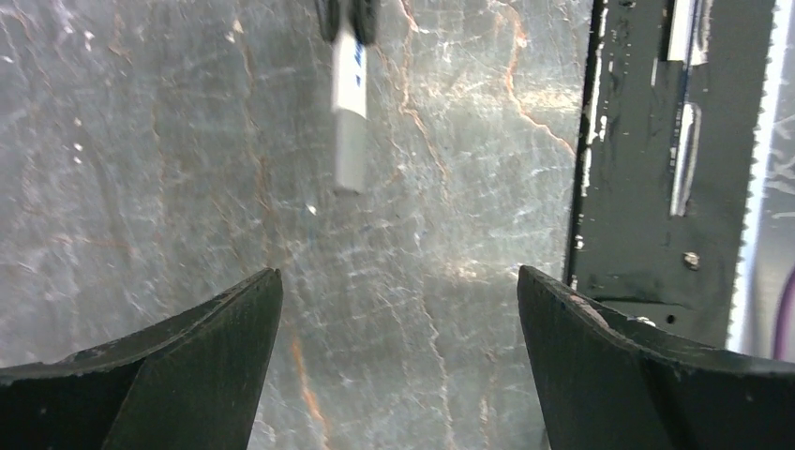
How should I move, left or right, to get my gripper in line with the pen located at <350, 104>?
[A] right [B] left
Answer:
[B] left
tcp to the pen located at <350, 104> along the approach axis, how far
[A] 0.09 m [B] 0.03 m [C] 0.05 m
Answer:
[C] 0.05 m
